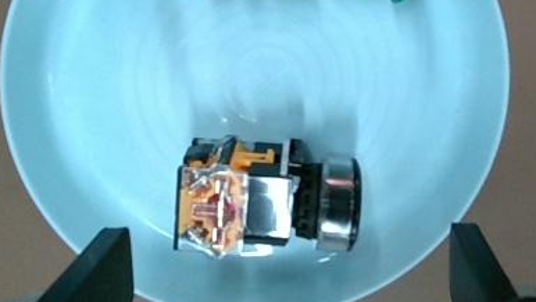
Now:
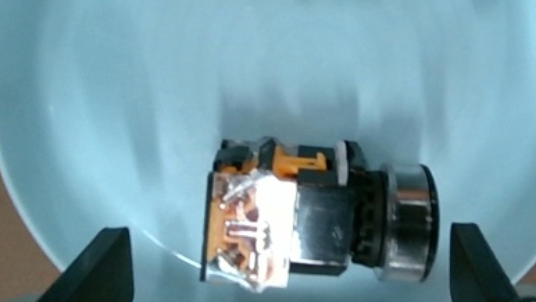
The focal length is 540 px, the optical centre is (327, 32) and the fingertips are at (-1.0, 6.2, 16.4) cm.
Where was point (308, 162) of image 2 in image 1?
[260, 156]
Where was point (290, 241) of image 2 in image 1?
[244, 219]
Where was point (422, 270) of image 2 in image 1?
[348, 241]
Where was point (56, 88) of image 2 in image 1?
[59, 97]
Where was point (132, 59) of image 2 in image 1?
[120, 74]
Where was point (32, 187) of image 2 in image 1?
[42, 176]
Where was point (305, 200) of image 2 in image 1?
[254, 188]
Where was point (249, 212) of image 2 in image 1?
[211, 196]
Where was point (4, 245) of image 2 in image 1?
[20, 221]
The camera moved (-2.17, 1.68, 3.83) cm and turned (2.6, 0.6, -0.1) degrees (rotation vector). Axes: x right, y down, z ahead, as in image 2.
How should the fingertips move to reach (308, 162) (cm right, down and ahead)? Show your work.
Same point in image 1: (260, 156)
Lens distortion: small
Corrected for the turn = (260, 156) rotated by (-2.6, -0.6, 0.1) degrees = (253, 182)
Parallax in x = 253 - 308 = -55 px
Pixels from centre = 253 - 327 = -74 px
Depth = (focal length · move right - pixels from centre · move ahead) / parallax = (540 · (-2.17) - (-74) · 3.83) / (-55) = (-1171.8 - (-283.42)) / (-55) = -888.38 / (-55) = 16.2 cm
Right of the camera = (x - centre x) · depth / focal length = (308 - 327) · 16.2 / 540 = -0.6 cm
Down from the camera = (y - centre y) · depth / focal length = (162 - 32) · 16.2 / 540 = 3.9 cm
From the fingertips = (right, down, depth) - fingertips = (-0.6, 3.9, 16.2) - (-1.0, 6.2, 16.4) = (0.4, -2.3, -0.2) cm
Is that point where the fingertips would close? no
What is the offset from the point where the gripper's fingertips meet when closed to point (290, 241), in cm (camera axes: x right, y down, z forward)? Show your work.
Same point in image 1: (244, 219)
Lens distortion: small
Corrected for the turn = (244, 219) rotated by (-2.6, -0.6, 0.1) degrees = (236, 247)
Parallax in x = 236 - 290 = -54 px
Pixels from centre = 236 - 327 = -91 px
Depth = (focal length · move right - pixels from centre · move ahead) / parallax = (540 · (-2.17) - (-91) · 3.83) / (-54) = (-1171.8 - (-348.53)) / (-54) = -823.27 / (-54) = 15.2 cm
Right of the camera = (x - centre x) · depth / focal length = (290 - 327) · 15.2 / 540 = -1.0 cm
Down from the camera = (y - centre y) · depth / focal length = (241 - 32) · 15.2 / 540 = 5.9 cm
From the fingertips = (right, down, depth) - fingertips = (-1.0, 5.9, 15.2) - (-1.0, 6.2, 16.4) = (0.0, -0.3, -1.2) cm
Is that point where the fingertips would close? yes
